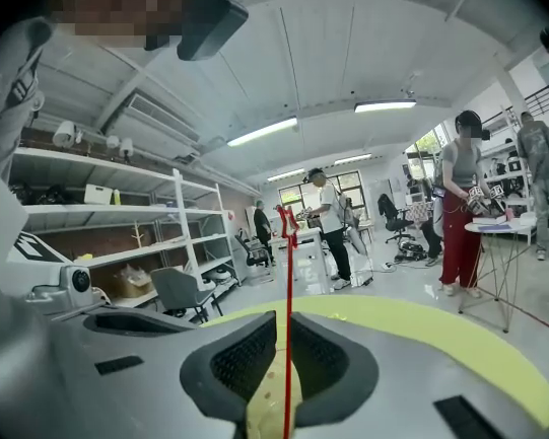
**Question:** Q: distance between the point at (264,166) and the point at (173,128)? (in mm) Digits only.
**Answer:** 2627

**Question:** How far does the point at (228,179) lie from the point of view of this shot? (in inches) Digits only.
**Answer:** 151.5

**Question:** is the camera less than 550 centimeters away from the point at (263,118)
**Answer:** yes

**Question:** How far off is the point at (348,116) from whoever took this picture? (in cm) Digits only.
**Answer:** 256.5

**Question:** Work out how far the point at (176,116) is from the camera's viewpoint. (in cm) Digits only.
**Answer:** 180.4

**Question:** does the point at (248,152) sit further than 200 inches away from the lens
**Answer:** no

